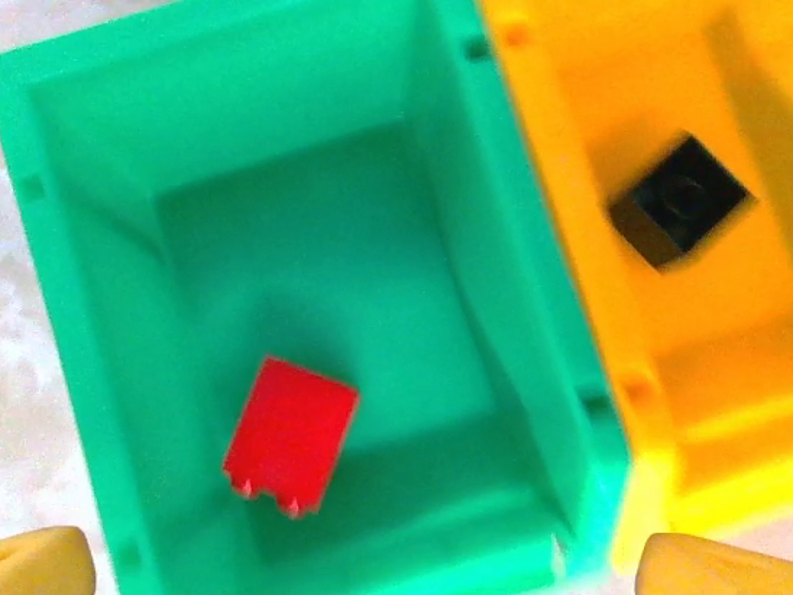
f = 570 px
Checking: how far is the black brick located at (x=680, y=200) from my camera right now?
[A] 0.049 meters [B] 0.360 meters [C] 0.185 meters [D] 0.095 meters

C

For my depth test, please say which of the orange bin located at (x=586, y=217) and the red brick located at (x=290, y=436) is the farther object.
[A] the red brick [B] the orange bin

A

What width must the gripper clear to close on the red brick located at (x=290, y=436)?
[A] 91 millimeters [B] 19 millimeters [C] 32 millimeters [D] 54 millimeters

C

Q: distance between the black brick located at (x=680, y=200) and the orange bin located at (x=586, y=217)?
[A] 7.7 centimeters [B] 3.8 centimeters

A

